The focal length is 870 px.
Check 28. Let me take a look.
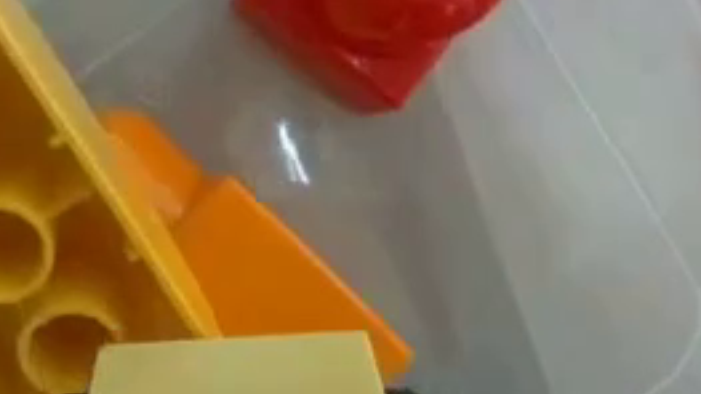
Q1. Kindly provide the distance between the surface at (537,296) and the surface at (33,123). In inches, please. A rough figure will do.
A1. 4

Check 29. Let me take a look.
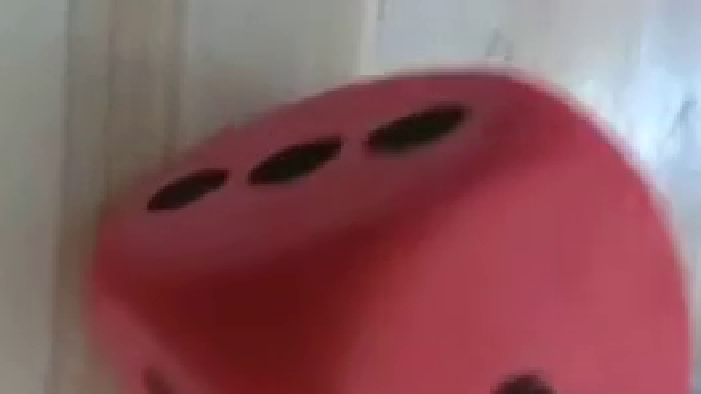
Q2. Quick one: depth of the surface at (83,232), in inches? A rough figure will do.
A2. 7

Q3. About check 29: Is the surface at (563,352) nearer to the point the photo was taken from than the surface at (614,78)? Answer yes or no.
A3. Yes

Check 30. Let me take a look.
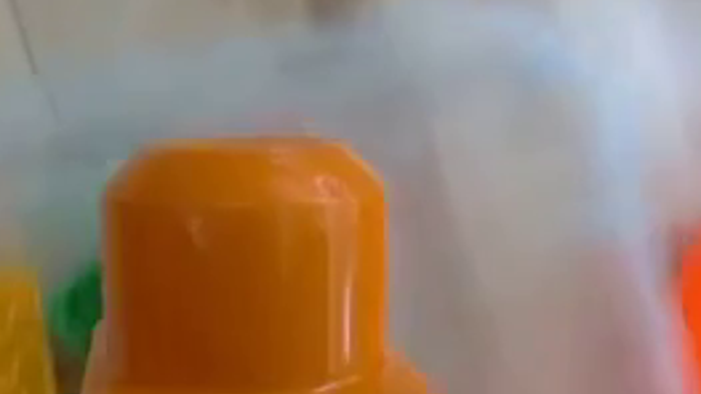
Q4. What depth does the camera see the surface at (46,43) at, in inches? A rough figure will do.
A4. 12

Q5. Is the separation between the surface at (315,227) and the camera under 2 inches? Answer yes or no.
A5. No

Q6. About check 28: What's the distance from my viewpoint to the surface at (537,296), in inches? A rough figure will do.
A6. 7

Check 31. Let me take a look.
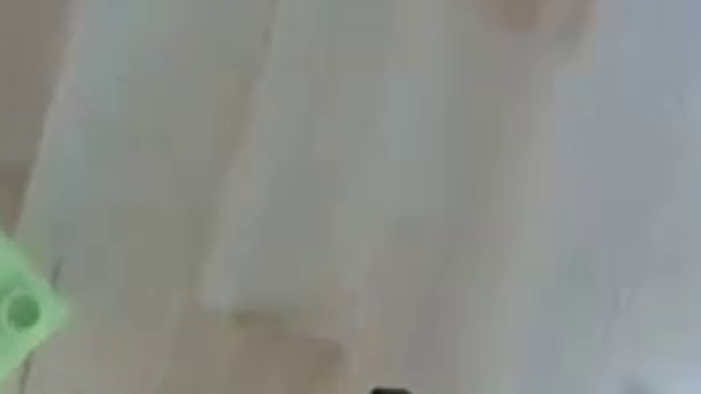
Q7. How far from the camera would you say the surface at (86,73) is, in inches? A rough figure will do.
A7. 8

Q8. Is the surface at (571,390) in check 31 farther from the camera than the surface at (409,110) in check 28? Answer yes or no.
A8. Yes

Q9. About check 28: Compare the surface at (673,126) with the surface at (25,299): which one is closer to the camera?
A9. surface at (25,299)

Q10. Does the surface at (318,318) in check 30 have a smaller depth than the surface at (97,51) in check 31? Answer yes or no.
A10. Yes

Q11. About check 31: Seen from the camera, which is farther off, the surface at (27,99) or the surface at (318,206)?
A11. surface at (318,206)

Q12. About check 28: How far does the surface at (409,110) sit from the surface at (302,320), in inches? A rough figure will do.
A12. 2

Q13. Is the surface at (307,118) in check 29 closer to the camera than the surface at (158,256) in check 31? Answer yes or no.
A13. Yes

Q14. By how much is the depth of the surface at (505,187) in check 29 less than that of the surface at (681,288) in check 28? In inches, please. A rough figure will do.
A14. 2

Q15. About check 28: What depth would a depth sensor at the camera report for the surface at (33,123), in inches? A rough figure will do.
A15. 4

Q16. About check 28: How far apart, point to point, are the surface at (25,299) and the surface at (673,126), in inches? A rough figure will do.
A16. 5

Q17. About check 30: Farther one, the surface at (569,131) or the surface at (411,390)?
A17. surface at (569,131)

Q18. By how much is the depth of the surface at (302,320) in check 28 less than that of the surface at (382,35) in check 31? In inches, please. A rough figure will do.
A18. 4

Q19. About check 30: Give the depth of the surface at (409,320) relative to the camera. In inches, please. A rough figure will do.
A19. 14

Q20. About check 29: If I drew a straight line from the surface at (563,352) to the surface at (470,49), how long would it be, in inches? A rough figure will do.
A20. 4

